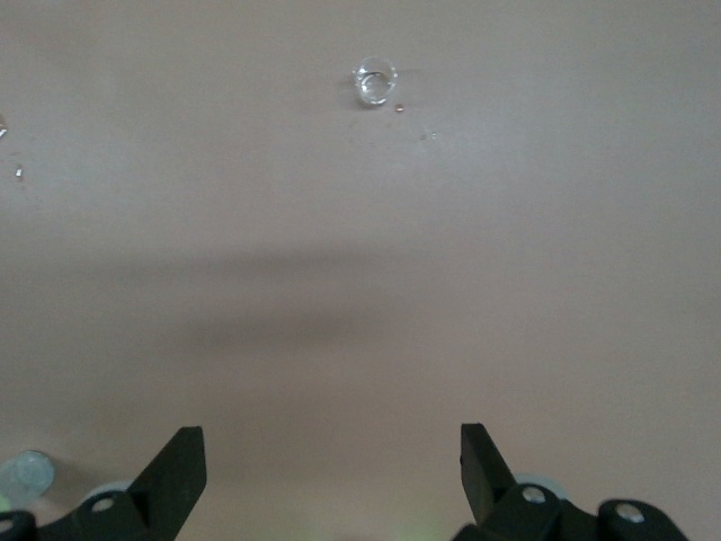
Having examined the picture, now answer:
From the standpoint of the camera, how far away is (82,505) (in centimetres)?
10.7

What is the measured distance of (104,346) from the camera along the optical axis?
2.130 feet

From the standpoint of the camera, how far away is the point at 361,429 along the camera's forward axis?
0.654 m

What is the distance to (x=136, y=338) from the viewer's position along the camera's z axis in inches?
25.35

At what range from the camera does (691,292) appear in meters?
0.589

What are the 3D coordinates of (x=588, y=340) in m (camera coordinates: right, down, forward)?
(0.317, 0.096, 0.609)

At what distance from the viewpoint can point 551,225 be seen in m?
0.583

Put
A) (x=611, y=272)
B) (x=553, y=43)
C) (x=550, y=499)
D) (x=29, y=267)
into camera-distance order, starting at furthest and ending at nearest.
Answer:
(x=29, y=267) → (x=611, y=272) → (x=553, y=43) → (x=550, y=499)

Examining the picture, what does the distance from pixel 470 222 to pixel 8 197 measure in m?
0.650

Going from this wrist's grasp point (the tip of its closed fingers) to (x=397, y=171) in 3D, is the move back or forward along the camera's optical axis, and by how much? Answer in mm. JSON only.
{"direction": "forward", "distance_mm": 417}

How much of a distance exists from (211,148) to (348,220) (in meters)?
0.209

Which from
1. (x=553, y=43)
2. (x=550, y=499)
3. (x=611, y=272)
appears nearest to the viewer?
(x=550, y=499)

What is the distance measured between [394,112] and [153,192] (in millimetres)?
347

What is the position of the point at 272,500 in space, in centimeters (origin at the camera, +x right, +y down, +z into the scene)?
(-14.4, 36.1, 68.4)

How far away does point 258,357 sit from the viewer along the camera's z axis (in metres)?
0.640

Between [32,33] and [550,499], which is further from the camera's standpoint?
[32,33]

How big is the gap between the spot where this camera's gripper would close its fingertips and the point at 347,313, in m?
0.457

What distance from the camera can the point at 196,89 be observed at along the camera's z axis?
57.3cm

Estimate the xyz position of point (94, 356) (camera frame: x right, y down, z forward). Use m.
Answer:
(-0.406, 0.127, 0.653)

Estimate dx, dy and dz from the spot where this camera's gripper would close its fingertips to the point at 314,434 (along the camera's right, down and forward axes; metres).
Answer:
(-0.062, 0.186, 0.495)

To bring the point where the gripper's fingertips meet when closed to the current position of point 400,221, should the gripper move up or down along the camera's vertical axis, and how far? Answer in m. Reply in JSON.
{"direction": "up", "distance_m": 0.129}

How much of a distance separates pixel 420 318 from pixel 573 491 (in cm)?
36.1

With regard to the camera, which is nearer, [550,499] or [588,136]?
[550,499]

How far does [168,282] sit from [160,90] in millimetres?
261

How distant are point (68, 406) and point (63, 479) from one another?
13.0 cm

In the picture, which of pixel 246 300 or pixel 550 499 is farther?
pixel 246 300

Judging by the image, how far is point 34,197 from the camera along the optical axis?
0.611m
